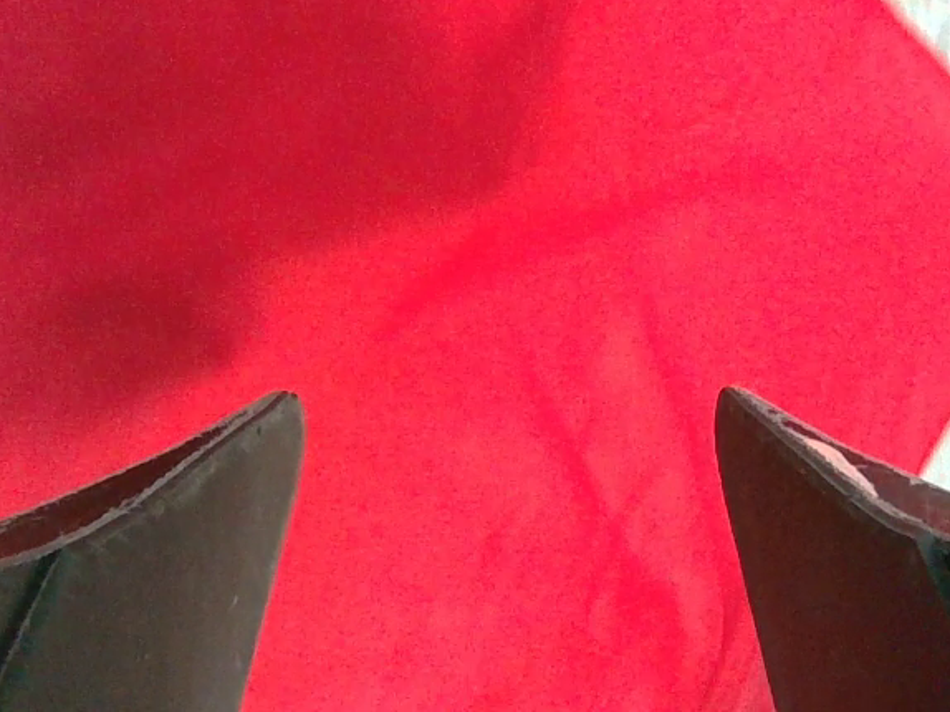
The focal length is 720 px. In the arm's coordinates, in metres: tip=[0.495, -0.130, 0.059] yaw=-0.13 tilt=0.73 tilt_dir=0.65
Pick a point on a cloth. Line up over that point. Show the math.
Cloth: at (495, 178)
Where the gripper would land: (412, 334)
Offset right in the picture ≈ 0.024 m
Offset up in the picture ≈ 0.038 m
Picture right, in the arm's axes = (cos(yaw), sin(yaw)) = (cos(-0.13), sin(-0.13)) = (0.992, -0.130)
Picture up, in the arm's axes = (-sin(yaw), cos(yaw)) = (0.130, 0.992)
Move = offset right × picture right + offset up × picture up = 0.024 × (0.992, -0.130) + 0.038 × (0.130, 0.992) = (0.029, 0.035) m
New position = tip + move = (0.495, -0.130) + (0.029, 0.035) = (0.524, -0.095) m
Length of the move = √(0.029² + 0.035²) = 0.045 m
Already lined up (within 0.02 m)? 0.045 ≥ 0.02, so no
